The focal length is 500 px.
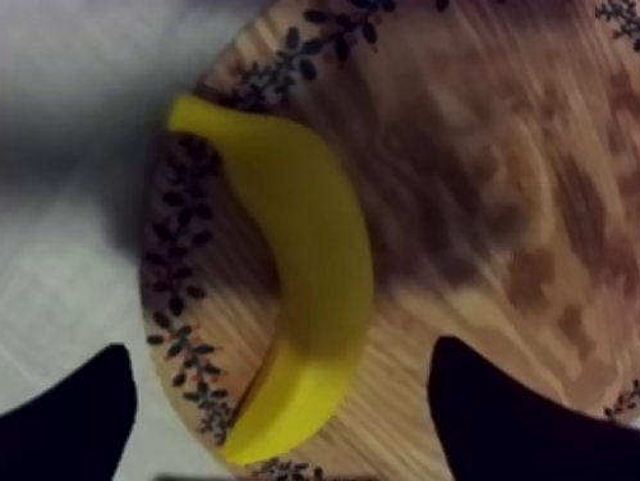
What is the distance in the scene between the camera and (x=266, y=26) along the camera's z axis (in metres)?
0.15

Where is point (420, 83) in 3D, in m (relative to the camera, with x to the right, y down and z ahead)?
(0.036, -0.055, 0.167)

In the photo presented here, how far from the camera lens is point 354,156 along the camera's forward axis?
176mm

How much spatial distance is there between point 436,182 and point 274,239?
0.224ft

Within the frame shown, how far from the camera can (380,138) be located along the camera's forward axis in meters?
0.17

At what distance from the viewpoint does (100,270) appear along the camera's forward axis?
0.19m

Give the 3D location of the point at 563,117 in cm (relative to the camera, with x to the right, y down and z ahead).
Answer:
(9.9, -5.0, 17.9)

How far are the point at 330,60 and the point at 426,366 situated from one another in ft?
0.46

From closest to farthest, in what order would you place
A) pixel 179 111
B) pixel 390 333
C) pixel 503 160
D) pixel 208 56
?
1. pixel 179 111
2. pixel 208 56
3. pixel 503 160
4. pixel 390 333

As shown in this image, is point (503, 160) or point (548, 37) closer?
point (548, 37)

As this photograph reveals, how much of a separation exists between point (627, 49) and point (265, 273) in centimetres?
17.6

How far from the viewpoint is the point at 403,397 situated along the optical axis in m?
0.23

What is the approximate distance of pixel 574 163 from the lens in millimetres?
188

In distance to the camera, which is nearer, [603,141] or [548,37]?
[548,37]

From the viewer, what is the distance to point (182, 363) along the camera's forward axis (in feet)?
0.64

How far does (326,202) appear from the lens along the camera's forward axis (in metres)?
0.15

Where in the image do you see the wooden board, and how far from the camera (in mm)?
(521,230), 198 mm

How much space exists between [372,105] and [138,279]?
0.11 meters
